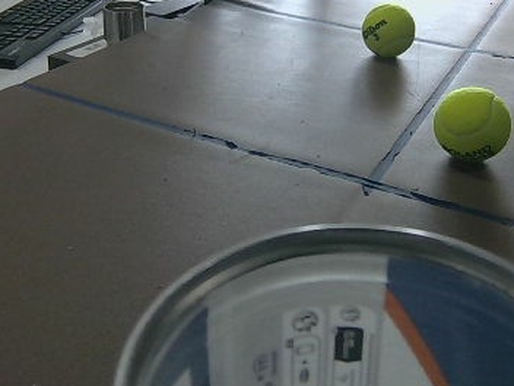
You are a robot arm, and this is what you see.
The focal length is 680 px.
Edge to edge, the tennis ball at pixel column 472, row 117 spans 6.6 centimetres.
